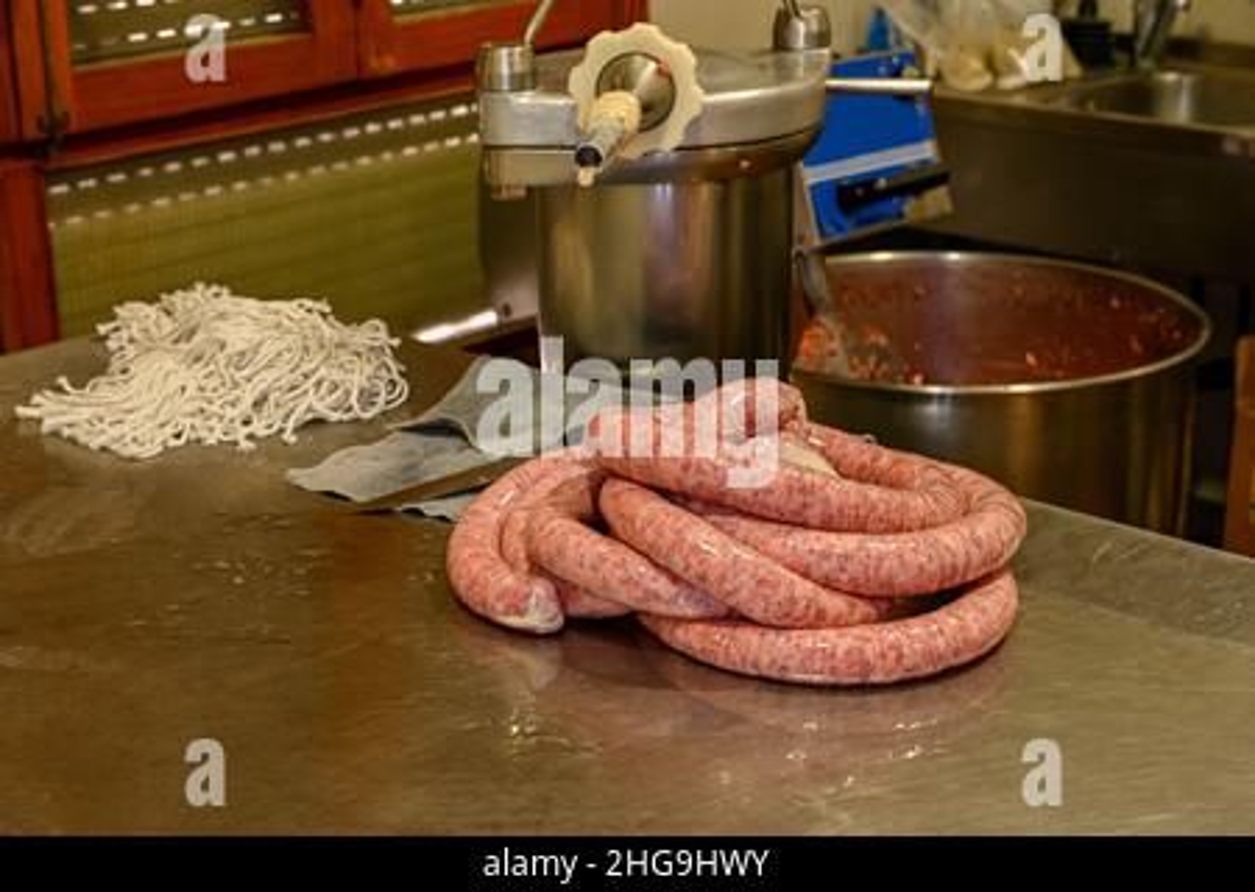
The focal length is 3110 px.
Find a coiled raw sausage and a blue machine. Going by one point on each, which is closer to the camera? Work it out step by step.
Coiled raw sausage: at (751, 542), depth ≈ 202.1 cm
Blue machine: at (874, 157), depth ≈ 351.6 cm
Compare the depths: 202.1 < 351.6
Answer: coiled raw sausage
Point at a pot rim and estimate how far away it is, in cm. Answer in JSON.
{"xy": [1022, 263], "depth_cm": 306.5}
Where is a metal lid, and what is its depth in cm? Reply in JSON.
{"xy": [723, 115], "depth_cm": 232.1}
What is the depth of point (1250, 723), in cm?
195.9
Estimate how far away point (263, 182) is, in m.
3.253
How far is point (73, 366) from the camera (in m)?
2.548
